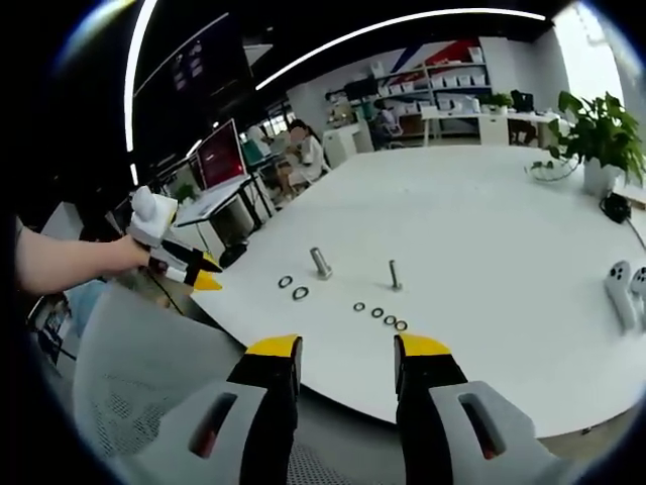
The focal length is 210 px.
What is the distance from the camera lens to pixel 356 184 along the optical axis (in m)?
0.808

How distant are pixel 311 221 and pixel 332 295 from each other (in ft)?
1.092

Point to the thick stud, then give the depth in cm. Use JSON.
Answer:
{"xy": [321, 265], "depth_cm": 40.9}

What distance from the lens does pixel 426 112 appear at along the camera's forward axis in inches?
89.20

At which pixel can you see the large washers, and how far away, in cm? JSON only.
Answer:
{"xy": [302, 293], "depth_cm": 40.7}

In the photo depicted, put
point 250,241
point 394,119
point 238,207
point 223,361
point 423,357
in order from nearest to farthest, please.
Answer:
1. point 423,357
2. point 223,361
3. point 250,241
4. point 238,207
5. point 394,119

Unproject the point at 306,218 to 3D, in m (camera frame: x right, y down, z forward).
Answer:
(-0.106, -0.078, 0.690)

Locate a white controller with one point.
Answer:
[622, 293]

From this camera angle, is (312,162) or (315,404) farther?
(312,162)

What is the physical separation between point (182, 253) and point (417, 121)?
17.651 feet

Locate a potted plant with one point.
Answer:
[601,136]

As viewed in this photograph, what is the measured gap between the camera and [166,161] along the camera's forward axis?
3833 mm

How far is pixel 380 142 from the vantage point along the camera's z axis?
3905 millimetres

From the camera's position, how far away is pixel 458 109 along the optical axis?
226.3 cm

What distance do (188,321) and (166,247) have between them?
16.4 cm

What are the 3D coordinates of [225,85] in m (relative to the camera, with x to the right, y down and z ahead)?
(-2.336, -3.239, 3.032)

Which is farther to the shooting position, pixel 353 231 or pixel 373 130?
pixel 373 130

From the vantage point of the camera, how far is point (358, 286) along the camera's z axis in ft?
1.234

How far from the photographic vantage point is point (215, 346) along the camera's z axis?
33.3 centimetres

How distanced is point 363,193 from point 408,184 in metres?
0.156

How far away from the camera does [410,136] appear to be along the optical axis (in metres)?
4.445
